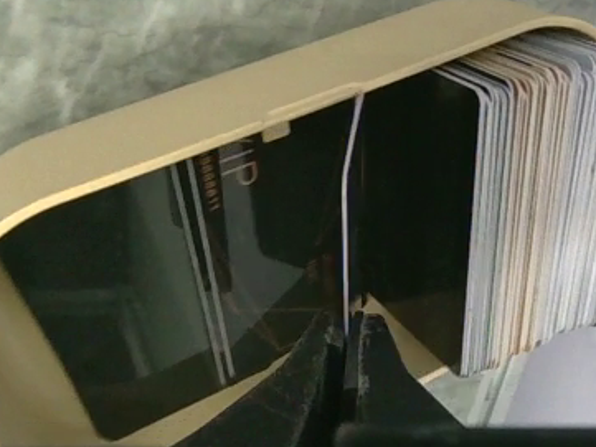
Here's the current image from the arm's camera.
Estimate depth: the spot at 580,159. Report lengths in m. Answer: 0.18 metres
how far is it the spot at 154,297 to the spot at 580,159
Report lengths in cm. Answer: 12 centimetres
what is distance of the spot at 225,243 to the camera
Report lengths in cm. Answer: 21 centimetres
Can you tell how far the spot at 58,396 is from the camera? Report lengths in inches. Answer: 8 inches
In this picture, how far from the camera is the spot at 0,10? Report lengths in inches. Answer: 7 inches
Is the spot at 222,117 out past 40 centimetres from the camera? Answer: no
